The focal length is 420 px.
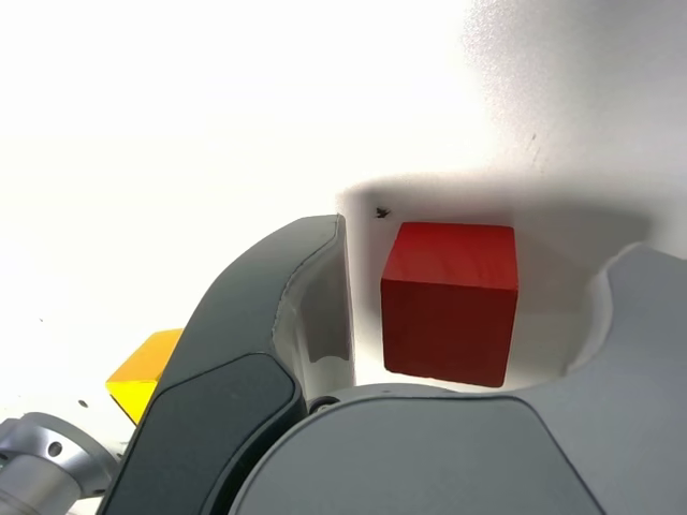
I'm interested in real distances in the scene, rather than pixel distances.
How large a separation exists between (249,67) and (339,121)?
3.7cm

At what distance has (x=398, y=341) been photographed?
132 mm

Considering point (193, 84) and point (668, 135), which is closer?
point (668, 135)

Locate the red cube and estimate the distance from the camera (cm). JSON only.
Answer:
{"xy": [451, 302], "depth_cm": 12.1}

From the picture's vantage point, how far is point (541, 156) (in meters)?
0.133

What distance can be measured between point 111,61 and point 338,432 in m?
0.169

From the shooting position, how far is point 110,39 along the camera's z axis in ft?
0.511

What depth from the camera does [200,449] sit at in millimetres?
61

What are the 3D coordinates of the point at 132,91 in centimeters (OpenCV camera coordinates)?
(-8.2, -6.6, 16.5)

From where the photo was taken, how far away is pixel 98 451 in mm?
356

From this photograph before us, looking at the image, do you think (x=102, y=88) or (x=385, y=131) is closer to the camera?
(x=385, y=131)

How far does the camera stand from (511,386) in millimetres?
190

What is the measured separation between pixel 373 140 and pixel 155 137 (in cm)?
9.3

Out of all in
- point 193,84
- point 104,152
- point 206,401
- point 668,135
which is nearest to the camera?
point 206,401

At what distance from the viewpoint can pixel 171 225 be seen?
19.7 centimetres

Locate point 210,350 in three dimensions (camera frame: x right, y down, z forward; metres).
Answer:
(-0.024, 0.017, 0.077)

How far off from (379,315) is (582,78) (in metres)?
0.117

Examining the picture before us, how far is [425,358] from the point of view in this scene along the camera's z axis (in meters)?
0.132
